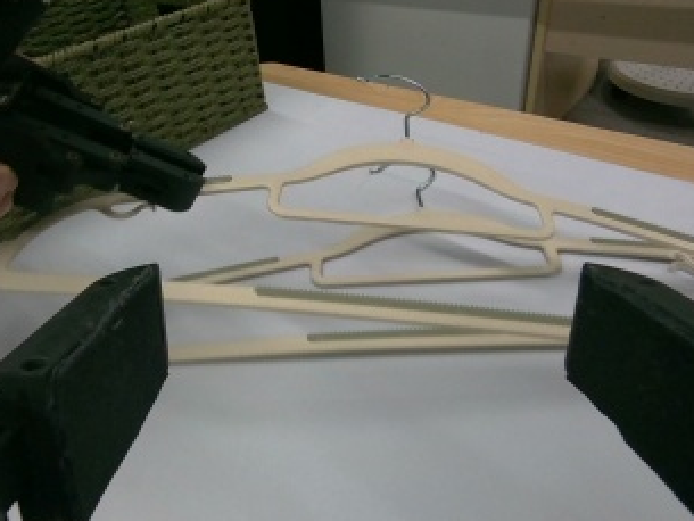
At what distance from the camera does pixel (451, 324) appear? The camera sees pixel (451, 324) at a depth of 11.0 inches.
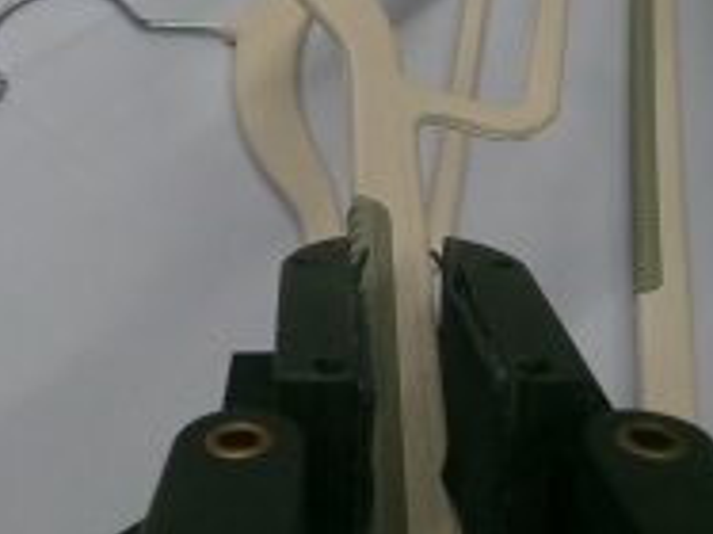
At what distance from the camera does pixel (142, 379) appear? The camera sees pixel (142, 379) at a depth of 7.4 inches.
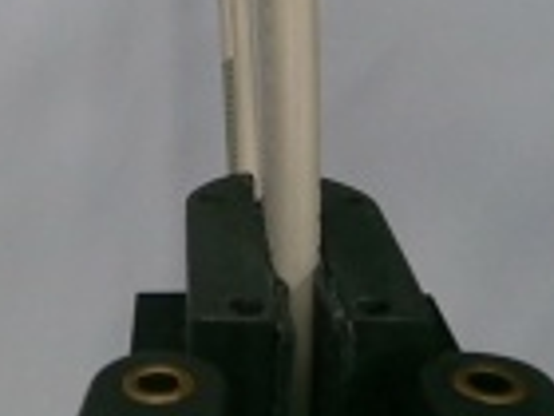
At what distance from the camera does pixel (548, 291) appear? The camera sees pixel (548, 291) at a depth of 10.1 inches.
